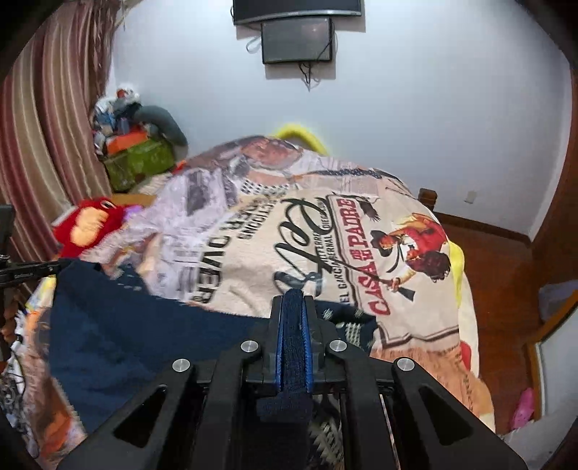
**Question:** What's the depth to the surface at column 411, row 114 in inches? Return JSON.
**Answer:** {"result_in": 39.7}

**Question:** How far away does the surface at column 113, row 220 sit from the point where this was shot in inches? Return JSON.
**Answer:** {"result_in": 20.9}

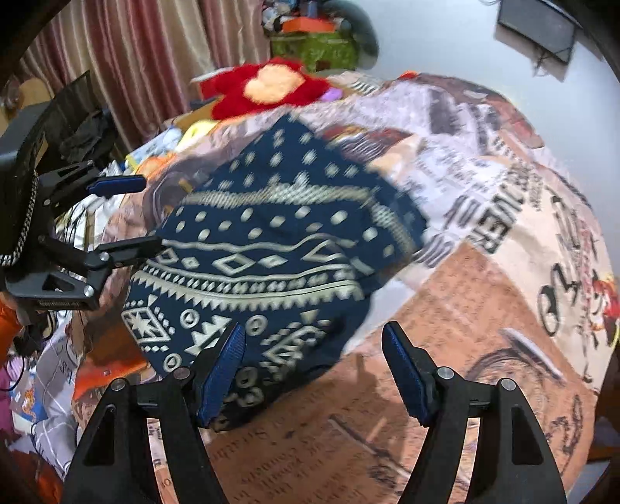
**Question:** What's the depth to the surface at column 209, row 305 in inches? Return JSON.
**Answer:** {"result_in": 5.0}

**Question:** How far away does the surface at column 224, row 439 sit from the point where this was shot in inches? Return JSON.
**Answer:** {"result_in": 4.5}

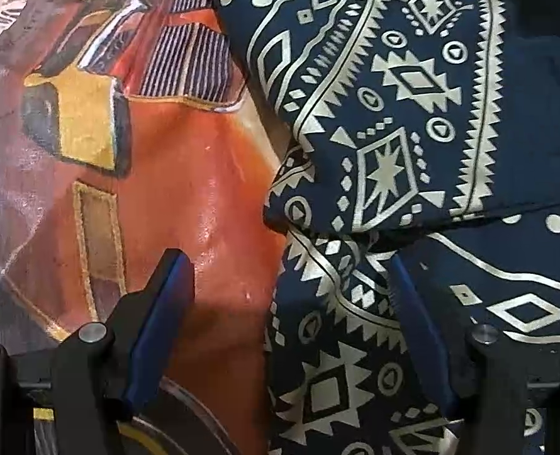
**Question:** What's the depth to the surface at column 532, row 221 in inches? Return JSON.
**Answer:** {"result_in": 5.0}

**Question:** How far away does the surface at column 350, row 78 sit from the point where this was shot in inches? Return JSON.
**Answer:** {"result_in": 5.4}

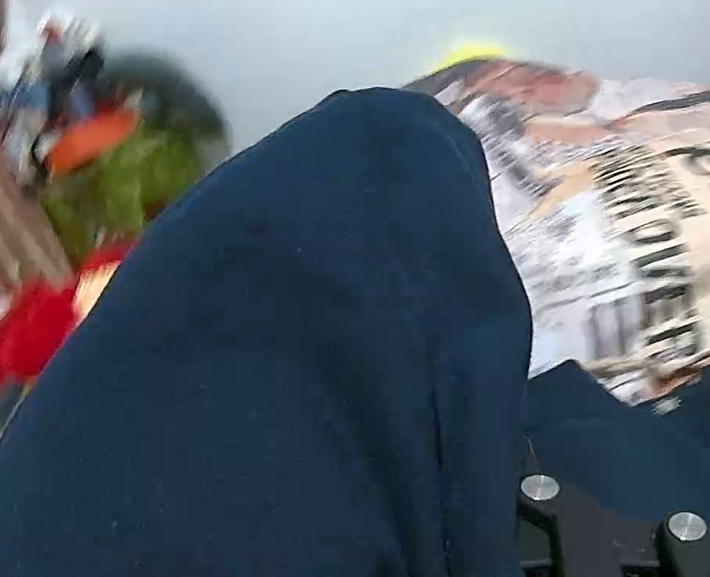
**Question:** What's the depth to the surface at column 283, row 106 in inches? Return JSON.
**Answer:** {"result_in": 59.9}

**Question:** How far away does the surface at column 190, row 148 sit from the point where this was shot in inches? Return JSON.
**Answer:** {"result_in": 63.5}

